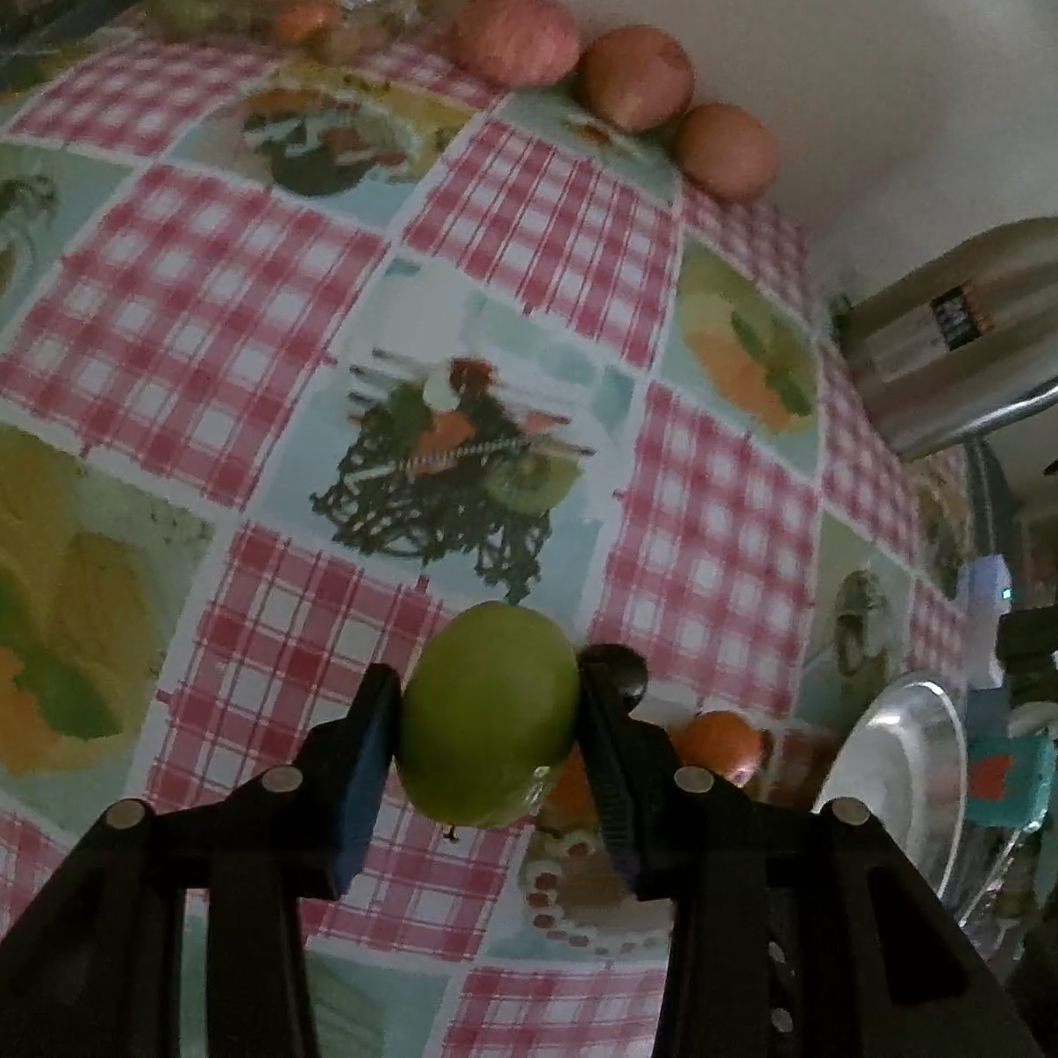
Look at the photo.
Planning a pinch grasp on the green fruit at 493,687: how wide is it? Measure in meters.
0.035 meters.
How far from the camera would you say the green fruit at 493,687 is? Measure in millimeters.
99 millimeters.
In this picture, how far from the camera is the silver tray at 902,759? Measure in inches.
9.7 inches.
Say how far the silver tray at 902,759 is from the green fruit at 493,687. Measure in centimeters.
32.8 centimeters.
